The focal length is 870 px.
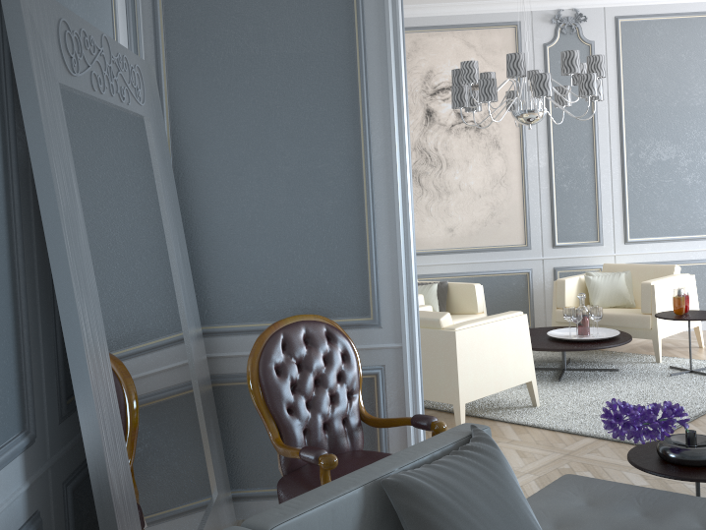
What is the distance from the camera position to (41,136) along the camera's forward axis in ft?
6.22

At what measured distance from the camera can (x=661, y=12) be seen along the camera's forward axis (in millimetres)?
6953

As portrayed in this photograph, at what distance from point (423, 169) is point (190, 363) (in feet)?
13.9

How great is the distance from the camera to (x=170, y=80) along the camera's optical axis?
11.1 ft

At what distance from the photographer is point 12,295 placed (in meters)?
1.93

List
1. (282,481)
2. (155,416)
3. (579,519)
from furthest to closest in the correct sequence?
(282,481) → (155,416) → (579,519)

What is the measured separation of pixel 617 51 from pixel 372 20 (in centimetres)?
422

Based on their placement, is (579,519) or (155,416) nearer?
(579,519)

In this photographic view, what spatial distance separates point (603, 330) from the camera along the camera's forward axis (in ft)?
19.4

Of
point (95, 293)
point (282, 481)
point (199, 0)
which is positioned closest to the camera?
point (95, 293)

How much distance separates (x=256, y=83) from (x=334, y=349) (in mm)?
1076

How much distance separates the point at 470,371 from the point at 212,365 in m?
1.60

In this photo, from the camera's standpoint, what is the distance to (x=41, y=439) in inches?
81.7

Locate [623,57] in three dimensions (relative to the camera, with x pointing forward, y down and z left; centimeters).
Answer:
(698, -168, -219)

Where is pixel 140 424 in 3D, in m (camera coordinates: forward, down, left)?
(2.36, 0.43, 0.57)

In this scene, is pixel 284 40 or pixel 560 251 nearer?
pixel 284 40

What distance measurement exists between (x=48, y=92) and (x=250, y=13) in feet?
4.98

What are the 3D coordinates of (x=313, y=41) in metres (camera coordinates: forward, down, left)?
(3.36, -0.87, 0.16)

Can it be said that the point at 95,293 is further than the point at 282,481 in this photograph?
No

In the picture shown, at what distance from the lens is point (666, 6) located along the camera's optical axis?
22.8ft

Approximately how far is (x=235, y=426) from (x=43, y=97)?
186 centimetres

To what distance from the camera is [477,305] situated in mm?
6441

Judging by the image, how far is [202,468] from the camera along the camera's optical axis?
9.98 ft
